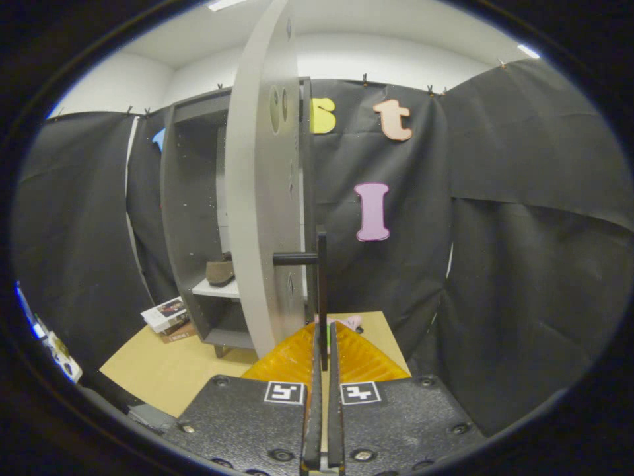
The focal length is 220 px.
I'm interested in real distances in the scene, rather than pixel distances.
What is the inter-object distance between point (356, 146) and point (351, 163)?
0.163 feet

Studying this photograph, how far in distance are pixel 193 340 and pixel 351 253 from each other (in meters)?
0.40

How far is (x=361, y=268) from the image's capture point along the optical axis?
51.5 cm

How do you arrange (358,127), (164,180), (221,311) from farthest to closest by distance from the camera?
(358,127)
(221,311)
(164,180)

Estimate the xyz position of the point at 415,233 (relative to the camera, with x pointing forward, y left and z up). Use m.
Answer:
(0.492, -0.240, 0.014)

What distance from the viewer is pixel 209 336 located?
9.27 inches

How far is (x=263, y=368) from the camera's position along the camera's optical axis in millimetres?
83

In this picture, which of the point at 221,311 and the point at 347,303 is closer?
the point at 221,311

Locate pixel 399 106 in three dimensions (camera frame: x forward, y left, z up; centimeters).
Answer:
(40.8, -19.7, 37.2)

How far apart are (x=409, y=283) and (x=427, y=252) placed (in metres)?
0.10

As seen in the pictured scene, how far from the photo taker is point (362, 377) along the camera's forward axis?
0.237 feet

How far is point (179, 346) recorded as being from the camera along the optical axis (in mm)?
276

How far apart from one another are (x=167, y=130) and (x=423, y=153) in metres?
0.51

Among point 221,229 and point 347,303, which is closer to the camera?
point 221,229

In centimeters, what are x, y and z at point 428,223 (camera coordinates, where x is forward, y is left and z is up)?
(48.1, -27.2, 4.2)

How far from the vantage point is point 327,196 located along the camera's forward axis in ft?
1.57

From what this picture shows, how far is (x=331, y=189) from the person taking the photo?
1.554ft

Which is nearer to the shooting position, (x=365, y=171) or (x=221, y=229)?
(x=221, y=229)

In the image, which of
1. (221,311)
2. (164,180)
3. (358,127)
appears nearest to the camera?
(164,180)

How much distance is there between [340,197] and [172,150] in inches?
14.39

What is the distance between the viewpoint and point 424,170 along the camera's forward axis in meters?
0.45

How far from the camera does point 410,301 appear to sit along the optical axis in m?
0.53

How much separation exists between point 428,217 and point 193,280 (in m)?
0.51
